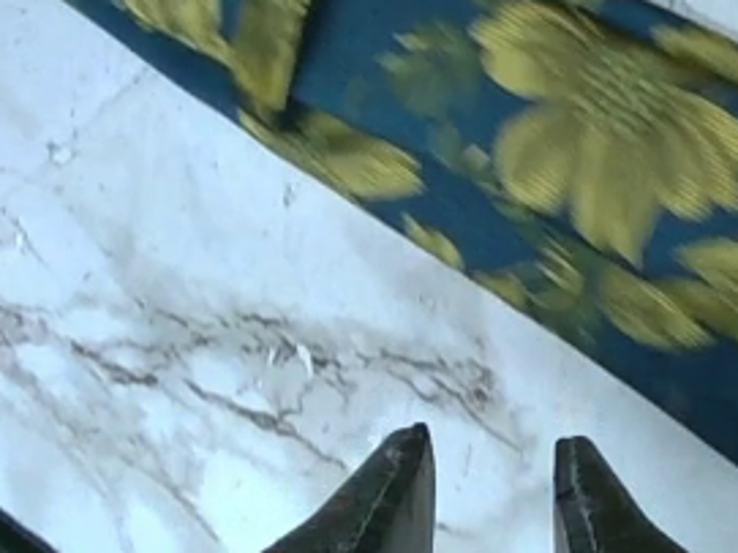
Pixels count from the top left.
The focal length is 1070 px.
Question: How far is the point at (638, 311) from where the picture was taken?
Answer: 17.2 centimeters

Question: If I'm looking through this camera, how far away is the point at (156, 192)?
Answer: 25.1 centimeters

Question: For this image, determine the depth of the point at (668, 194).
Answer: 16.3 centimeters

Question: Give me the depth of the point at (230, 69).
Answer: 20.8 centimeters

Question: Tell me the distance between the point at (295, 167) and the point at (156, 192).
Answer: 4.3 centimeters

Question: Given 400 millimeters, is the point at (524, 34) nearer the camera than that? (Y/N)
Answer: Y

